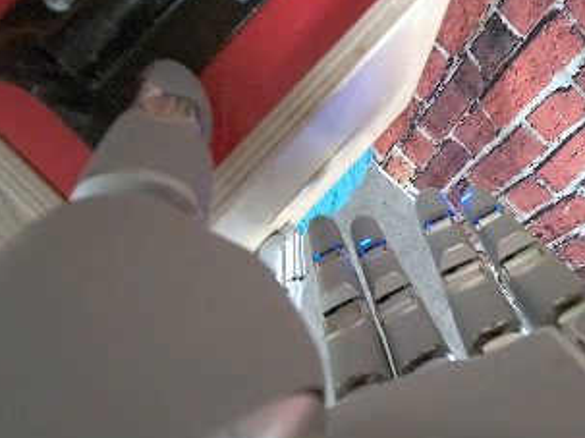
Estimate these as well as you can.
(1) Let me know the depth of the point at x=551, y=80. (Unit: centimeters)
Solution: approx. 56.5 cm
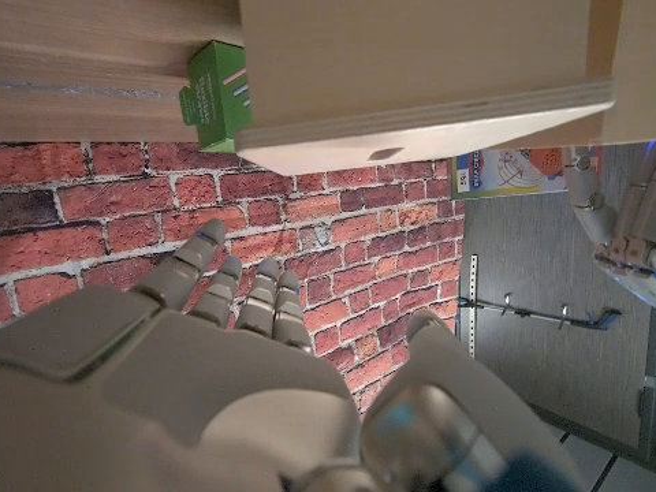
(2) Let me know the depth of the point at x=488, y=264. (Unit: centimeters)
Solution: approx. 236.1 cm
